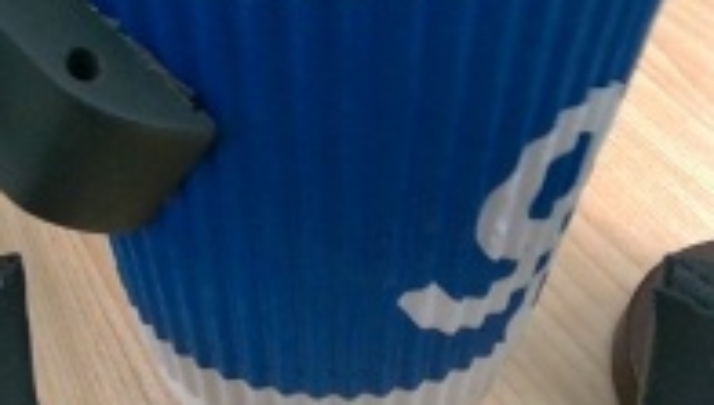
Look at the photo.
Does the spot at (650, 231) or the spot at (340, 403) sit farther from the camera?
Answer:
spot at (650, 231)
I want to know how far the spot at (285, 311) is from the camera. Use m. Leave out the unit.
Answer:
0.083
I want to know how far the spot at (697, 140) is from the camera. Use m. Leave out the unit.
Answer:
0.297
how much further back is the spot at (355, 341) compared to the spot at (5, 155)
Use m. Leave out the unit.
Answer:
0.022
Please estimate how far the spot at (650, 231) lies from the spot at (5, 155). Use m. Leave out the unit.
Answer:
0.224
